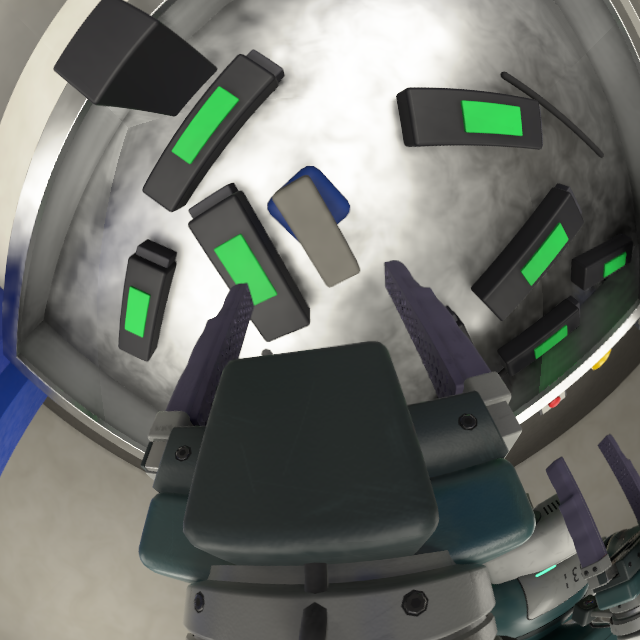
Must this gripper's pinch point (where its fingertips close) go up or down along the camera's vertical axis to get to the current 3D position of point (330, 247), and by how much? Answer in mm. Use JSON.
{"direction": "up", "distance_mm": 66}

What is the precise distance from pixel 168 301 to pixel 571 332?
85.3cm

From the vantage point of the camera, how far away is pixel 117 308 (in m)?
0.446

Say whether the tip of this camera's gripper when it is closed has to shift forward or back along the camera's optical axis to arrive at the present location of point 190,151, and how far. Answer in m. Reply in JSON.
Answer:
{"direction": "forward", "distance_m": 0.107}

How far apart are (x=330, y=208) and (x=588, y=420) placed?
4.106 metres

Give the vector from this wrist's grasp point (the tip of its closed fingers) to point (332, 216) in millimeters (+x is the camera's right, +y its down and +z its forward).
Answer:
(17, -104, 163)

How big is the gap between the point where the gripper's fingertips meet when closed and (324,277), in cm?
19.2

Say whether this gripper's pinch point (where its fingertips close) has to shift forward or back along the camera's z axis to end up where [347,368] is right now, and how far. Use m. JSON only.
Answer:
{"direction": "back", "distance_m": 0.122}

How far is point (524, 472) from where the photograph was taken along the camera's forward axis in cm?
257.0

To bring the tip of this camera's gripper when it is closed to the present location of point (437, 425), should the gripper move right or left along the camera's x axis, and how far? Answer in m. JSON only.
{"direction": "right", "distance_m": 0.028}

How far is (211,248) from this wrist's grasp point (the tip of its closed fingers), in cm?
24.4

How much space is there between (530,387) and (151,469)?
2.245 feet

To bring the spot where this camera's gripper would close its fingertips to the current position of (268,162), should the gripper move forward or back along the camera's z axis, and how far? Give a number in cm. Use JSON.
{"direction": "forward", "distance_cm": 17.1}

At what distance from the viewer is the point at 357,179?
357mm

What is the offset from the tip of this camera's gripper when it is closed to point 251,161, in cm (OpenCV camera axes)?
(-9.1, -19.3, 16.9)

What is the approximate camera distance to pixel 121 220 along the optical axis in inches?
14.18

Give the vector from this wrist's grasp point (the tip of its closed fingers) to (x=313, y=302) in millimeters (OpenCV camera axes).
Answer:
(-9, -7, 294)

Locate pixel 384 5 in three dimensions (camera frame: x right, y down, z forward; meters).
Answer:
(0.088, -0.429, 0.206)

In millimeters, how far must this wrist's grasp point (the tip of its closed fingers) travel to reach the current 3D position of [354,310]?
311

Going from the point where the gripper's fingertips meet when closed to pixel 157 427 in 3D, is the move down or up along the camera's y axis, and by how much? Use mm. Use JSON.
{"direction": "down", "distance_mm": 55}
